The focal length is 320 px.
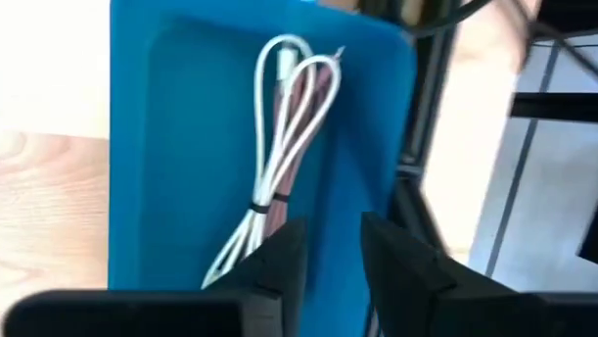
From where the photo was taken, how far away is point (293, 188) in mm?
218

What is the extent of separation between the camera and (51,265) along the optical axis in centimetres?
17.5

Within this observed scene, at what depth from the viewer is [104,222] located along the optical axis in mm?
182

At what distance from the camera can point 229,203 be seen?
8.13 inches

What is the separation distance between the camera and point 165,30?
0.558ft

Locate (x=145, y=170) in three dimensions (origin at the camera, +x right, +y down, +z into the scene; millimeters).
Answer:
(-88, 1, 182)

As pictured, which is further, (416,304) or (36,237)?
(36,237)

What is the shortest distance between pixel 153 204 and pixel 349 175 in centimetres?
12.0

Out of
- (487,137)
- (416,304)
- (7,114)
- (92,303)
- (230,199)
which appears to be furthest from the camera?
(487,137)

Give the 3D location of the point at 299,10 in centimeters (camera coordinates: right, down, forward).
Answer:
(0.0, -7.4, 14.9)

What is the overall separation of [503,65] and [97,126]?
1.071 ft

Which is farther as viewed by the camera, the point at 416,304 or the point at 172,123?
the point at 172,123

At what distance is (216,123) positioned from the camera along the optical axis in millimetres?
192

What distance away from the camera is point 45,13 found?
5.88 inches

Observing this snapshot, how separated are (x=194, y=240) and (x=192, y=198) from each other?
1.10 inches

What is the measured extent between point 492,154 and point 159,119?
0.302 m

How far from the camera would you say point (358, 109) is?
0.192 meters

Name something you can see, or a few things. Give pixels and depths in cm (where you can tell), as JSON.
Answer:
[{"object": "white-and-pink bundled USB cable", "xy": [280, 139]}, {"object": "blue tray", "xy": [163, 139], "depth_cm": 18.2}]
